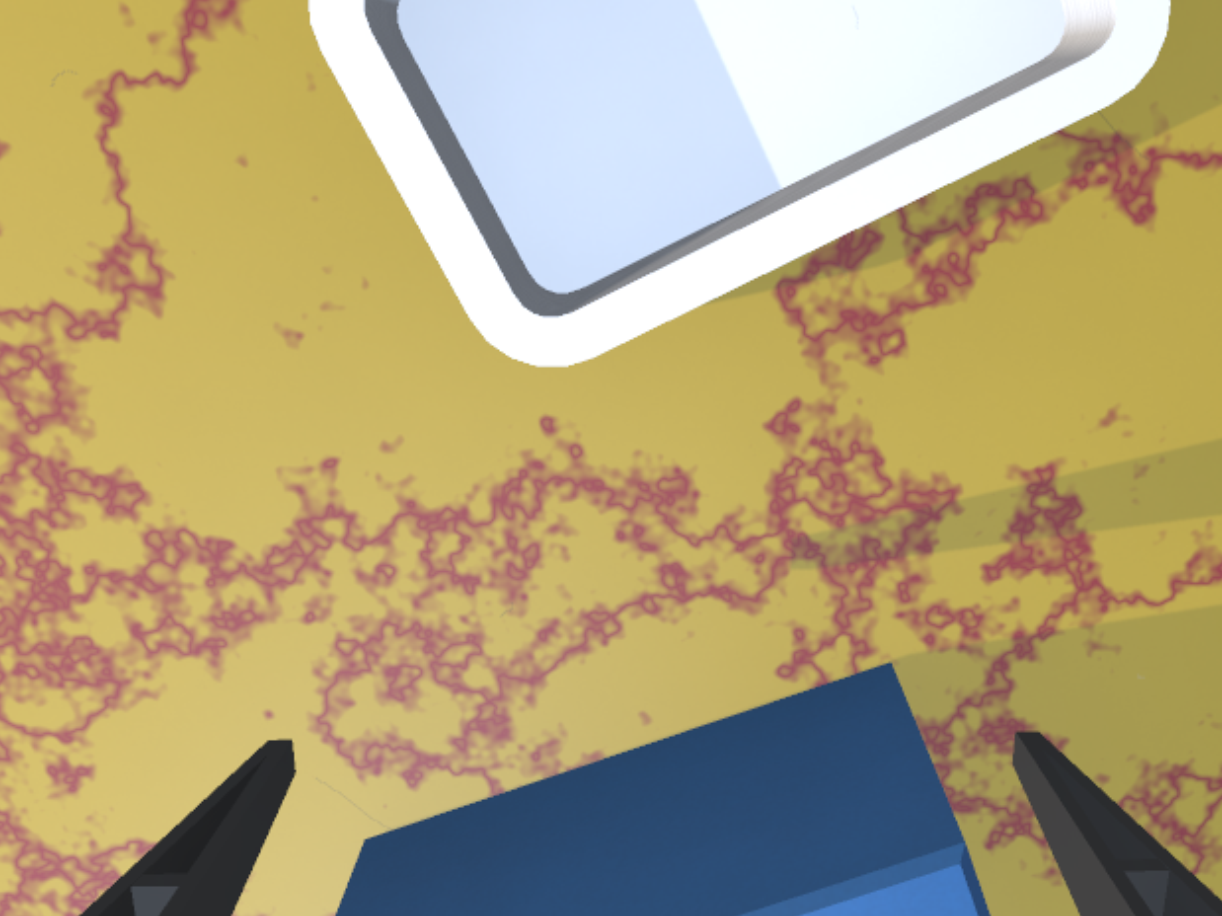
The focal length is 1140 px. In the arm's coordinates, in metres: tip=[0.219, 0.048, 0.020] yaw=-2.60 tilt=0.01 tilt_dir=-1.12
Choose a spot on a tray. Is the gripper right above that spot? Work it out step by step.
Tray: at (711, 70)
Going straight down, the gripper lands at: (657, 631)
Offset right in the image ≈ 0.007 m
Offset up in the image ≈ 0.081 m
Image right, in the arm's axes = (cos(yaw), sin(yaw)) = (cos(-2.60), sin(-2.60)) = (-0.857, -0.516)
Image up, in the arm's axes = (-sin(yaw), cos(yaw)) = (0.516, -0.857)
Move = offset right × image right + offset up × image up = 0.007 × (-0.857, -0.516) + 0.081 × (0.516, -0.857) = (0.036, -0.073) m
New position = tip + move = (0.219, 0.048) + (0.036, -0.073) = (0.255, -0.025) m
Distance to move = √(0.036² + (-0.073)²) = 0.081 m
Lined up (within 0.02 m)? 0.081 ≥ 0.02, so no
